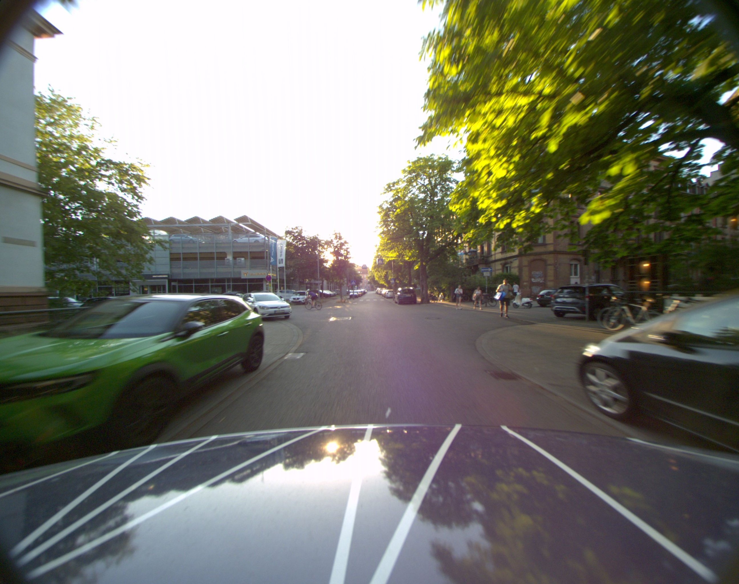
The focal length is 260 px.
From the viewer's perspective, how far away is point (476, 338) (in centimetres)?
855

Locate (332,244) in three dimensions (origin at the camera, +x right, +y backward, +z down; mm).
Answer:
(-4718, -31723, -6200)

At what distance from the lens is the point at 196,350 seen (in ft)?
11.4

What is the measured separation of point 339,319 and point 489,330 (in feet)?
24.1

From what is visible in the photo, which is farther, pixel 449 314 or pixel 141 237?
pixel 141 237

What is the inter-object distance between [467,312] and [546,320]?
4.87 meters

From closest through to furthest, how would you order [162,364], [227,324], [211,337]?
1. [162,364]
2. [211,337]
3. [227,324]

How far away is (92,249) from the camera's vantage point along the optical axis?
1586 cm

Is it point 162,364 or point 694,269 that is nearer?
point 162,364

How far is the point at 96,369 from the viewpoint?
2.43 metres

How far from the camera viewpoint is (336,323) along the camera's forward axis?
12.2 metres

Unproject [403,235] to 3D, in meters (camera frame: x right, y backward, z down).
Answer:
(2.74, -21.71, -4.99)

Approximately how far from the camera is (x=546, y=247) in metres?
24.4

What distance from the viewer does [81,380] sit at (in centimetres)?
224

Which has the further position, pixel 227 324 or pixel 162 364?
pixel 227 324

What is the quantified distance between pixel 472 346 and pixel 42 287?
1451cm

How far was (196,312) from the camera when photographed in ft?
12.7

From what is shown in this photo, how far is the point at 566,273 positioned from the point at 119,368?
3027 centimetres

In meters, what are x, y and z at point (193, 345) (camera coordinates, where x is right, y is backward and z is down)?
(-2.38, -3.48, 0.68)

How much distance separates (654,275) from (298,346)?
10.5 metres

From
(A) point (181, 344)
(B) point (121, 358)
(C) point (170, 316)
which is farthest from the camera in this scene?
(C) point (170, 316)

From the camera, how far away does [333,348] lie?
7.52 meters

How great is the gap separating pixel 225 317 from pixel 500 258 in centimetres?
3090
